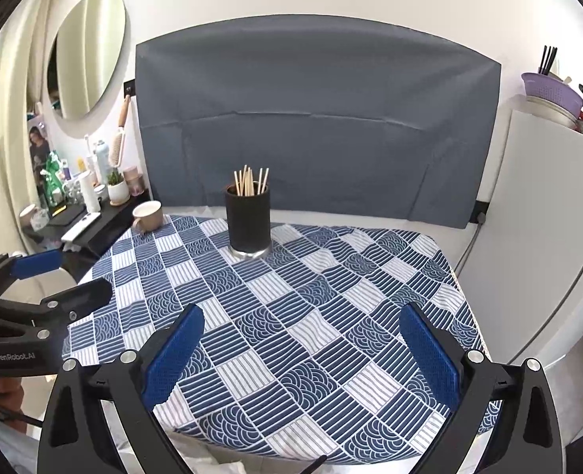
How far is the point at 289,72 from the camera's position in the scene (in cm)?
54.4

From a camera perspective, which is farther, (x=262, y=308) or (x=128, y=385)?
(x=262, y=308)

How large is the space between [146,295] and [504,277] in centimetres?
99.7

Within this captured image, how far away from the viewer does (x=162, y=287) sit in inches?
19.29

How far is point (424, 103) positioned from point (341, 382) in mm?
704

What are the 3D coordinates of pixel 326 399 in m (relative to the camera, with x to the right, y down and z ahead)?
(0.051, 0.246, 0.306)

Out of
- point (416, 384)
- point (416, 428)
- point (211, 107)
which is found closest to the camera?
point (416, 428)

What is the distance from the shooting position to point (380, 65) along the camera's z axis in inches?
19.68

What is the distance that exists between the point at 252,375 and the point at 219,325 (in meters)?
0.12

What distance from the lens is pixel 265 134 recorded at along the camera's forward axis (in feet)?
2.13

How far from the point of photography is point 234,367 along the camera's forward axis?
1.151 feet

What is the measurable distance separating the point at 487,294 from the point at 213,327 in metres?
0.84

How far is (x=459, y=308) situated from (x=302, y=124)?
61.4 centimetres

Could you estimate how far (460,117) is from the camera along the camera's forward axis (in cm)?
53.0

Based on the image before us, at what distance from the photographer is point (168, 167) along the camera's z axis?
0.74 metres

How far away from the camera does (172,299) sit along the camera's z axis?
46.4 cm

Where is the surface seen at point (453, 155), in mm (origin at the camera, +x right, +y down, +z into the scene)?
(496, -251, 599)

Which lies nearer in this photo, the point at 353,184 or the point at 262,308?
the point at 262,308

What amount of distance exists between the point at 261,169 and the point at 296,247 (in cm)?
24.1

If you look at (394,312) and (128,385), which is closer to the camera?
(128,385)

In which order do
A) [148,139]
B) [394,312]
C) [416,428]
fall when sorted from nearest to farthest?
[416,428] < [394,312] < [148,139]

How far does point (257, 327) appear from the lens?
16.74 inches

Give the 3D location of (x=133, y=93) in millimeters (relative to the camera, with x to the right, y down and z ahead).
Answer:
(-546, -489, 591)
